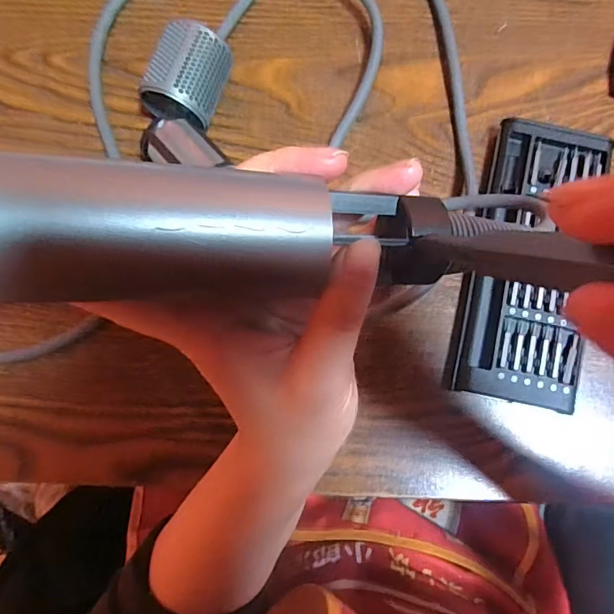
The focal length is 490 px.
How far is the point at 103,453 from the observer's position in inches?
10.60

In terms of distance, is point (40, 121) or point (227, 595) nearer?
point (227, 595)

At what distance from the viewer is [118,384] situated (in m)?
0.270

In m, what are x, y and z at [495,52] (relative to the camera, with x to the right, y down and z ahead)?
(0.116, -0.153, 0.291)

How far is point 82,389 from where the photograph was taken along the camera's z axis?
27.0 cm

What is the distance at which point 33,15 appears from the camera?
310mm

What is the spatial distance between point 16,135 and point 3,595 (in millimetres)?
391

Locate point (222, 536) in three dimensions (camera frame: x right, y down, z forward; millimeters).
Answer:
(-35, 98, 206)

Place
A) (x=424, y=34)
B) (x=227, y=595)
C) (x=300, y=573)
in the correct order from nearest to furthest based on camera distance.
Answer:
1. (x=227, y=595)
2. (x=424, y=34)
3. (x=300, y=573)

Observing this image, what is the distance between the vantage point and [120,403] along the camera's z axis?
0.271m

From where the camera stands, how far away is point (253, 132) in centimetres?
29.0

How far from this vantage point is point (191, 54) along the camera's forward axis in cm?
26.2

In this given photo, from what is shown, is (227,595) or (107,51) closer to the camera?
(227,595)

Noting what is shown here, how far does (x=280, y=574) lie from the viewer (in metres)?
0.343

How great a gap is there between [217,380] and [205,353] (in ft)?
0.037

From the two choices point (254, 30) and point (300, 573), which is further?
point (300, 573)

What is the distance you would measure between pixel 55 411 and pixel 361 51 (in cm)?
26.6

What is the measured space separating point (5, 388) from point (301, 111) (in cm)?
22.2

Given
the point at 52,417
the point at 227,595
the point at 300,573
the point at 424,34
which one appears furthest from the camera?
the point at 300,573

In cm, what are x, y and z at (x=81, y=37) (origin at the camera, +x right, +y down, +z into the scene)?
(-12.9, -15.7, 30.8)

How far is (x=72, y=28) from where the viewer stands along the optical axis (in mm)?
308

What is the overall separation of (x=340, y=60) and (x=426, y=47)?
0.052 meters

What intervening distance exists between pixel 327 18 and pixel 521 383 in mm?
241
